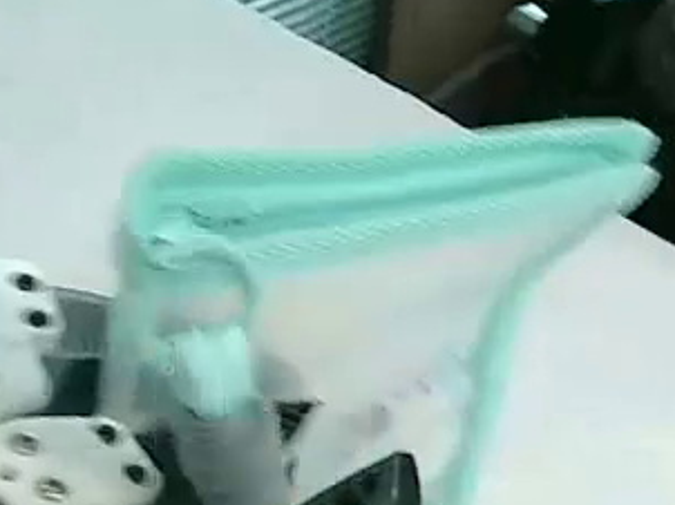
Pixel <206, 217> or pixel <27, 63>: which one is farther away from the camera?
pixel <27, 63>

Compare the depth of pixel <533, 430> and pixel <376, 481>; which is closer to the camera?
pixel <376, 481>

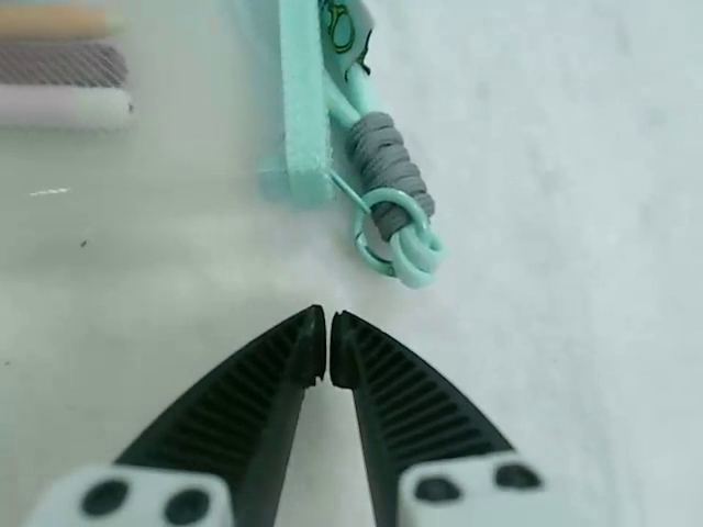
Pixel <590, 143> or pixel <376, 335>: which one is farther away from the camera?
pixel <590, 143>

